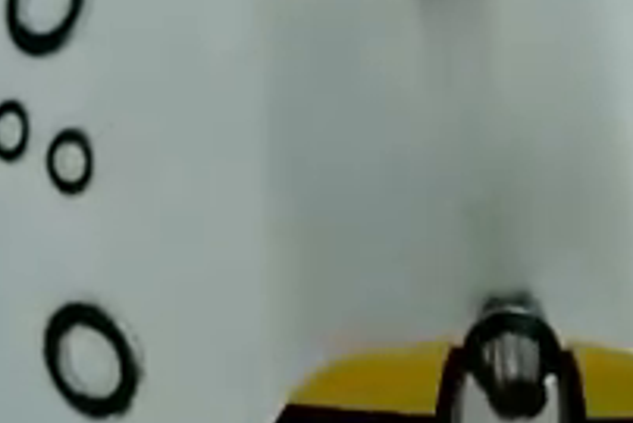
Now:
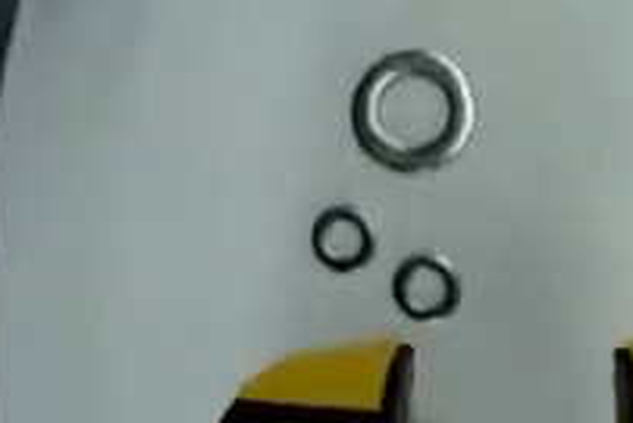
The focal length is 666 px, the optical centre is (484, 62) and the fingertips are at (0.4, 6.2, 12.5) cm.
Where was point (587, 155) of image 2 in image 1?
out of view
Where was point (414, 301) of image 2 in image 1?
[63, 174]
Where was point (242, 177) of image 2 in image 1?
out of view
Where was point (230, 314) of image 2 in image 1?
out of view
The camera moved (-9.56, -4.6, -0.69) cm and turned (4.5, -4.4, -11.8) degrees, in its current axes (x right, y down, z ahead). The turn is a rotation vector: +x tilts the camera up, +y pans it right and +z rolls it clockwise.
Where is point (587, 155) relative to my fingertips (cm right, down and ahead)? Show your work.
Same point in image 1: out of view, so can't triangulate
Depth by eye ≈ 18.8 cm
Right of the camera = (x - centre x) × depth / focal length = (587 - 484) × 18.8 / 666 = 2.9 cm
Down from the camera = (y - centre y) × depth / focal length = (155 - 62) × 18.8 / 666 = 2.6 cm
Offset = (right, down, depth) - fingertips = (2.9, 2.6, 18.8) - (0.4, 6.2, 12.5) = (2.5, -3.6, 6.3) cm
Between the fingers? no
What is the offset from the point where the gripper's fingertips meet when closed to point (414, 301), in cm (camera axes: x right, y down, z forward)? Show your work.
Same point in image 1: (63, 174)
Lens distortion: too large to triangulate
Depth by eye ≈ 17.9 cm
Right of the camera ≈ -2.0 cm
Down from the camera ≈ 6.8 cm
Offset = (right, down, depth) - fingertips = (-2.0, 6.8, 17.9) - (0.4, 6.2, 12.5) = (-2.4, 0.6, 5.4) cm
Between the fingers? no
